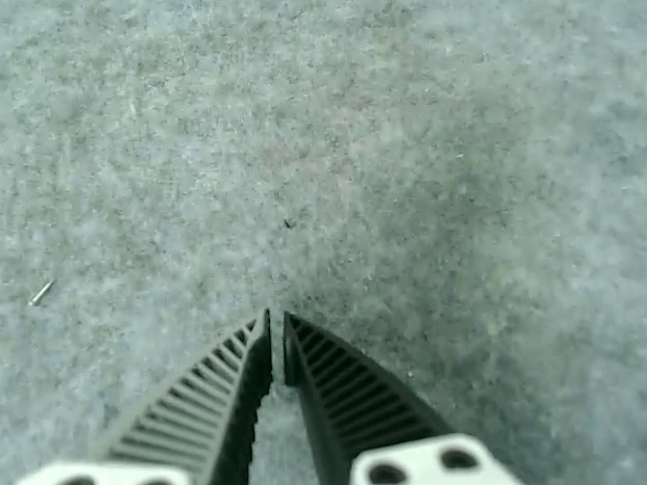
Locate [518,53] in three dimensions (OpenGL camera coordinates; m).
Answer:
(0.062, 0.060, -0.152)

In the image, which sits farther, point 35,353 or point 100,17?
point 100,17

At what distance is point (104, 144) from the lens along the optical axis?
0.475ft

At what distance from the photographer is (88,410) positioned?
12.6 cm

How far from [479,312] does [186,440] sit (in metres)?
0.087

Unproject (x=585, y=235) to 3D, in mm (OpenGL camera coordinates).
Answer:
(77, 2, -141)

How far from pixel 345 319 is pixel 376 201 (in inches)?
1.42

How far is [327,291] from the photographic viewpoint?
5.32 inches

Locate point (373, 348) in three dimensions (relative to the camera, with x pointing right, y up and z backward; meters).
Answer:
(0.014, -0.029, -0.131)

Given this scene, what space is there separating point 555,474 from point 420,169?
0.297 ft

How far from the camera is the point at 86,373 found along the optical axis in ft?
0.421

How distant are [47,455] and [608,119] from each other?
18.7cm

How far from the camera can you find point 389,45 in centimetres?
15.5

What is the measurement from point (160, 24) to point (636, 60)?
0.154 metres

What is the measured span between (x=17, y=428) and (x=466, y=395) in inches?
4.75

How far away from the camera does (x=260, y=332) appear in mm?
109

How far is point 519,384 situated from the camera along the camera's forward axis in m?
0.131

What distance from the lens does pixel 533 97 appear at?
0.490 feet

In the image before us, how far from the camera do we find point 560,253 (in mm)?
139
